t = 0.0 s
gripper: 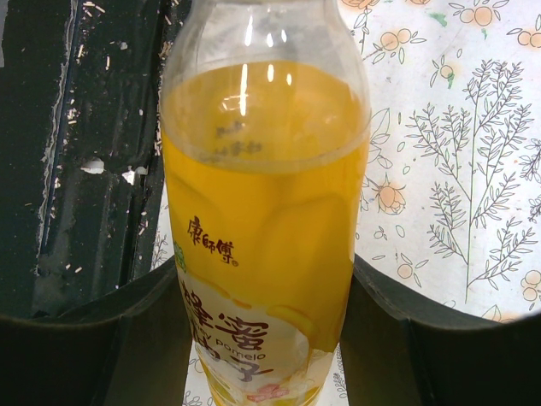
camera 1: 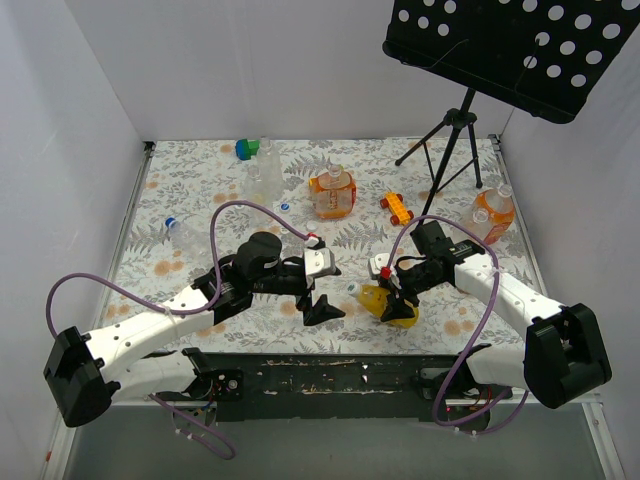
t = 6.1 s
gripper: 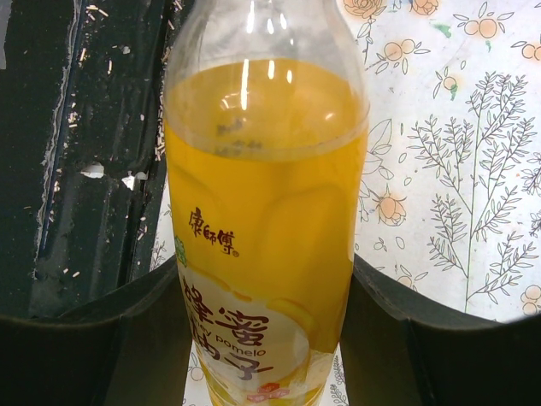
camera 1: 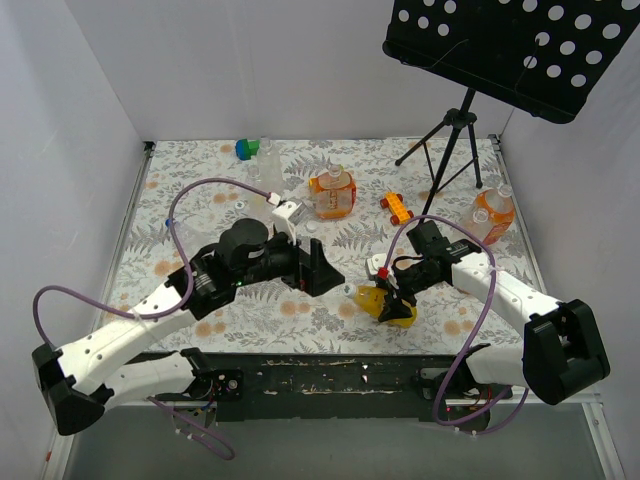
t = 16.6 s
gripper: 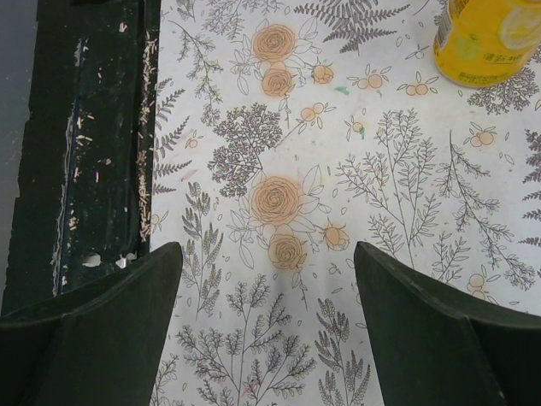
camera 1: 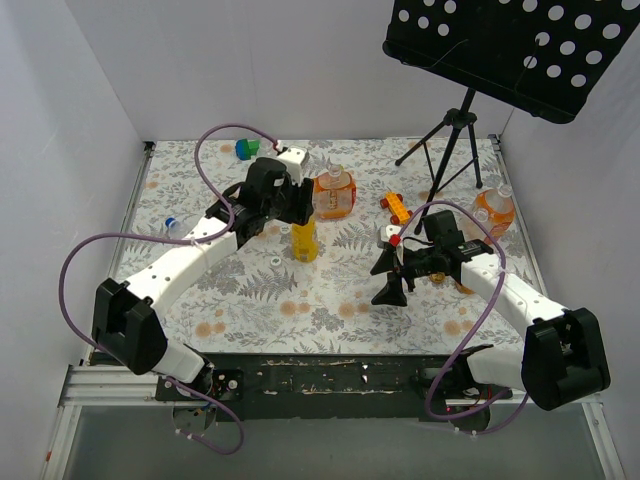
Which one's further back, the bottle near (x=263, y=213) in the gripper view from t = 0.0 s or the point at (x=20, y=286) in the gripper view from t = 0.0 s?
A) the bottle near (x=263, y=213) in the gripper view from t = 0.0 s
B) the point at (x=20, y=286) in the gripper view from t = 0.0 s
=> B)
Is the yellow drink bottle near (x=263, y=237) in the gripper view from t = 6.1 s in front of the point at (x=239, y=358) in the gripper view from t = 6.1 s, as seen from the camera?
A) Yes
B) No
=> A)
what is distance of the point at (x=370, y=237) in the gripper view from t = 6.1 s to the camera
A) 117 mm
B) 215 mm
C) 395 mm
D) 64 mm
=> B)
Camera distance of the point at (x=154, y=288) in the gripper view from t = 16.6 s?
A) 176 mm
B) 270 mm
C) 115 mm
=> C)
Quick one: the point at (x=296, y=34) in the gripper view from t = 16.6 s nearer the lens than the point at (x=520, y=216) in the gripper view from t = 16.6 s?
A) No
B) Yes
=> A)
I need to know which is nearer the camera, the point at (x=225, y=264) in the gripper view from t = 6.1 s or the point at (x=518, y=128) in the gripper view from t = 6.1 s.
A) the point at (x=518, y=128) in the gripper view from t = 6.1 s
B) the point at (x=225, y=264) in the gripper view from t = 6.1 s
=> B)
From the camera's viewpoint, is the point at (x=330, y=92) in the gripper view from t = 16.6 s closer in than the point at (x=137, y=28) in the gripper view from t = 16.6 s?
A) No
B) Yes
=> B)
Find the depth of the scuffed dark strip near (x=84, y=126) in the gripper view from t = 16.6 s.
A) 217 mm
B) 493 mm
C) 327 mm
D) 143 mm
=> C)
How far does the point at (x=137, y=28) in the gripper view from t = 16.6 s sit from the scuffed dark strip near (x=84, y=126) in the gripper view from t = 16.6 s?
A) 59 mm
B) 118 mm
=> B)
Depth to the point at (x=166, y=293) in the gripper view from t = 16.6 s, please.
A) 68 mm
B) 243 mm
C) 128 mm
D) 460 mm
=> C)
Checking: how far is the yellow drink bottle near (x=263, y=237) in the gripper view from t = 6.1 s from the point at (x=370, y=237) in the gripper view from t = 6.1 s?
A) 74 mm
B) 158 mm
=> B)
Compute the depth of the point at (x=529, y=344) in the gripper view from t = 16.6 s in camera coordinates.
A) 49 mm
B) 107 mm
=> A)
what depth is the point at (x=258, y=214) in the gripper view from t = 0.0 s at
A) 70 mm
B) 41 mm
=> A)
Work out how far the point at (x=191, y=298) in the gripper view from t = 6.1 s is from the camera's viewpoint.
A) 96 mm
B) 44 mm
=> A)
